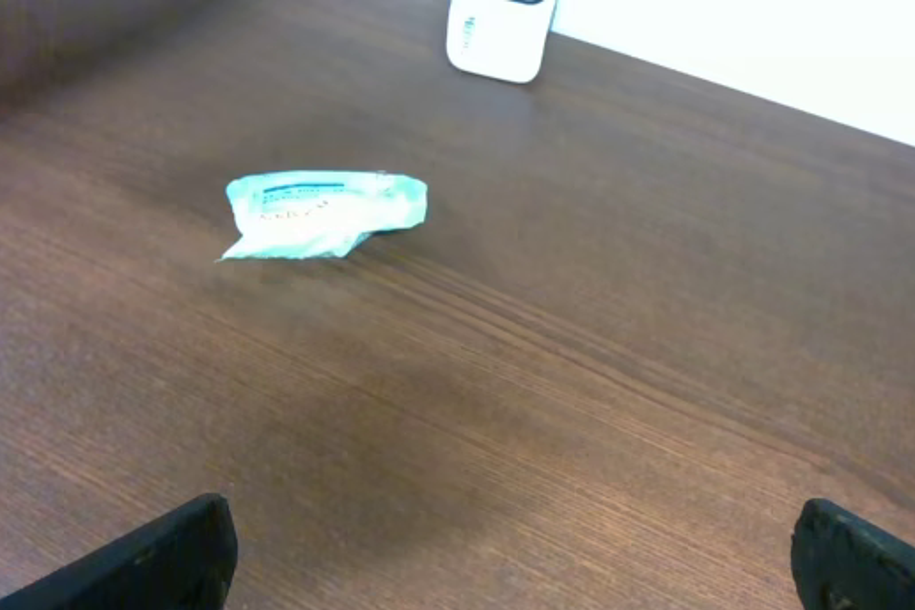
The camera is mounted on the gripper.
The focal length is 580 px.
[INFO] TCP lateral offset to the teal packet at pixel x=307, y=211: 128 mm left.
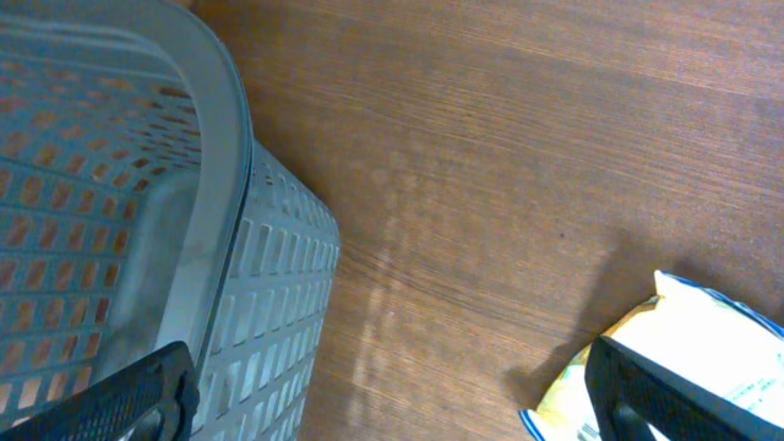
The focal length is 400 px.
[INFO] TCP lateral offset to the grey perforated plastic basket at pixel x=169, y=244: 246 mm left.
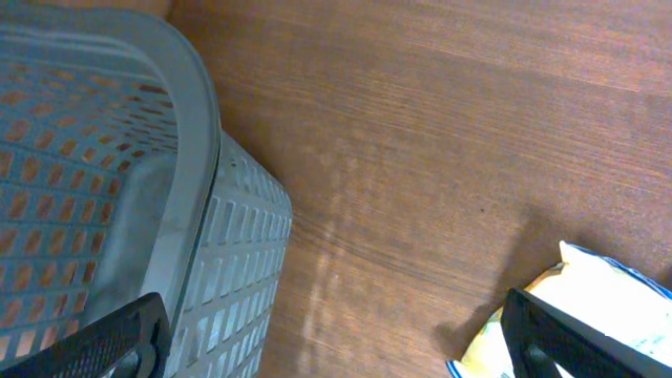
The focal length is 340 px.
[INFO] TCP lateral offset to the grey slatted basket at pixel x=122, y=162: 264 mm left.
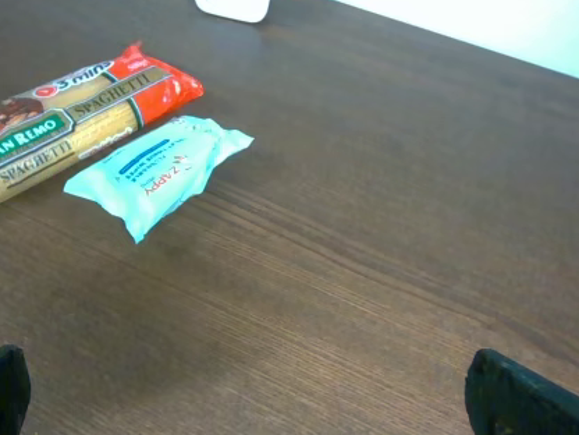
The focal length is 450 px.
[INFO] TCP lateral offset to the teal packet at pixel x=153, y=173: 68 mm left.
